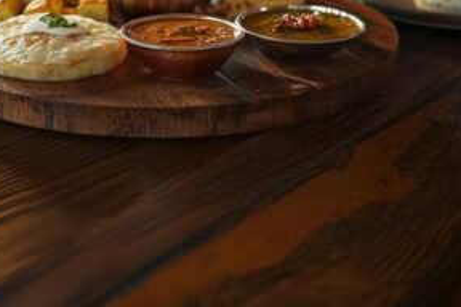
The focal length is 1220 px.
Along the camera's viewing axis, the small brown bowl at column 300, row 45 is 1.182 m out.
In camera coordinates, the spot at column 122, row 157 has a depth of 1.079 m.
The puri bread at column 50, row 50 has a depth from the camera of 1.158 m.
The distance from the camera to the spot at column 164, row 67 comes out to 1.156 m.
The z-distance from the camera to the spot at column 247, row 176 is 1.048 m.
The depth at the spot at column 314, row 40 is 1.197 m.
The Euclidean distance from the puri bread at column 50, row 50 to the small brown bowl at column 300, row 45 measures 0.241 m.
